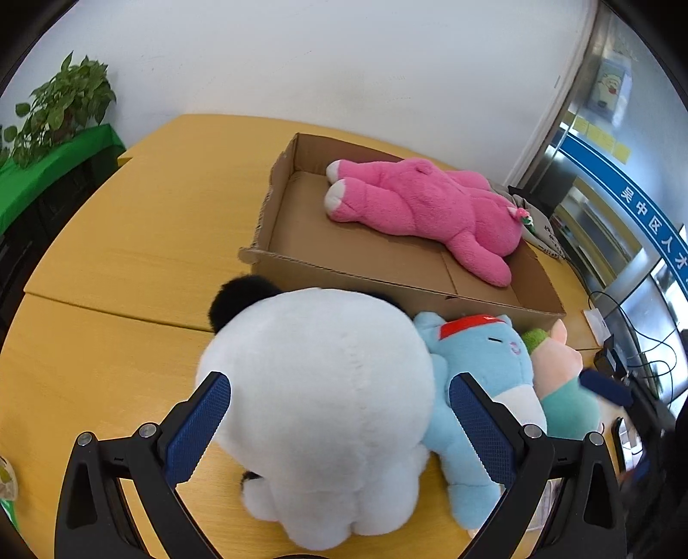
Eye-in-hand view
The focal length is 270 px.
### what depth is point (559, 240) at
Measure in centimetres. Leave out the unit.
78

### what depth is point (268, 165) at
Measure in centimetres. Leave out the unit.
47

### what depth is point (471, 500) at
Measure in centimetres. Leave out the unit.
15

### what depth is point (491, 358) at
Measure in centimetres. Leave out the unit.
20

### what depth is point (425, 456) at
Measure in centimetres. Leave out the unit.
17

### what depth is point (311, 282) at
Measure in centimetres. Leave out the unit.
21

### Camera-to-point (216, 360) range? Measure in centimetres. Leave out the unit.
13

### What's the straight distance from point (268, 165) over to point (216, 360)? Measure in centimetres. Leave out the unit.
45

